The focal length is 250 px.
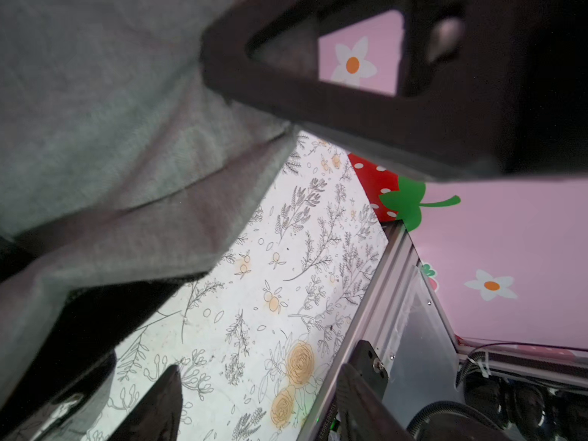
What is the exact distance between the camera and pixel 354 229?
1.120ft

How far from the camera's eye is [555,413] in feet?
1.306

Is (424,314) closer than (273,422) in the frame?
No

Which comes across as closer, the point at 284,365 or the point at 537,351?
the point at 284,365

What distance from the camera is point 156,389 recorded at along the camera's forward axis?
0.239ft

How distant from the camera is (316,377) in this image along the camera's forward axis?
25.7 cm

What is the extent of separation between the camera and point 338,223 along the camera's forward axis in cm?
32.0

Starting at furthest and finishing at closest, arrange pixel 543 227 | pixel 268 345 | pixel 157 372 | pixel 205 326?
pixel 543 227 > pixel 268 345 > pixel 205 326 > pixel 157 372

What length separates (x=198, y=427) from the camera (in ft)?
0.566

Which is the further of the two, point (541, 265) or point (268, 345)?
point (541, 265)

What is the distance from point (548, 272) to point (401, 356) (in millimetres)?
221

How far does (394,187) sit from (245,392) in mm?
328

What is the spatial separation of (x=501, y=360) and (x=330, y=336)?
35.6 cm

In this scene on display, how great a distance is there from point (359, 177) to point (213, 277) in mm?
296

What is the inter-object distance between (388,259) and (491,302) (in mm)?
198

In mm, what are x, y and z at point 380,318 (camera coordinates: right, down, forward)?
(110, 121, 345)

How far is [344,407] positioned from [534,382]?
0.506 metres

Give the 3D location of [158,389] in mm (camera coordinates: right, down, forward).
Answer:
(-41, 48, 73)

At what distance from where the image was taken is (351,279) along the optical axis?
0.322 meters

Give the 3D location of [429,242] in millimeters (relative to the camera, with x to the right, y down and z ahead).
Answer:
(212, 33, 431)

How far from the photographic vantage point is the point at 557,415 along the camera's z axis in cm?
39.7

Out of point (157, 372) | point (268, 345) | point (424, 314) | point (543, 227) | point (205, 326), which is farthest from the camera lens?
point (424, 314)

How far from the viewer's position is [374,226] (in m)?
0.378
